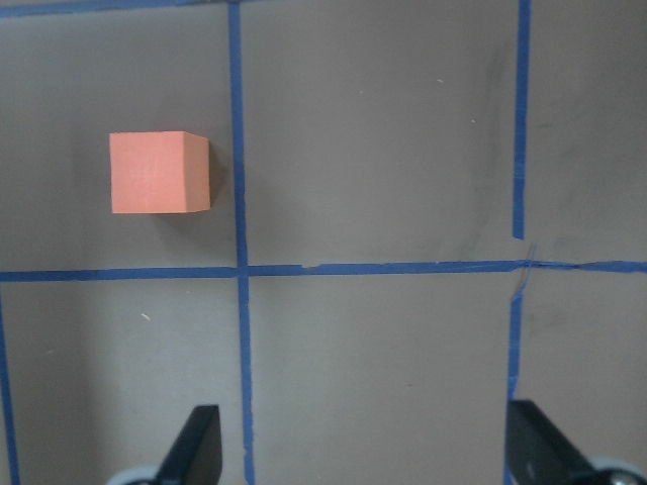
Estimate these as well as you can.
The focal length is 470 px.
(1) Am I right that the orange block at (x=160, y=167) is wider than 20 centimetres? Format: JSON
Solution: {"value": false}
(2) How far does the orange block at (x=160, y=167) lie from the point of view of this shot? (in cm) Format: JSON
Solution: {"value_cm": 35.7}
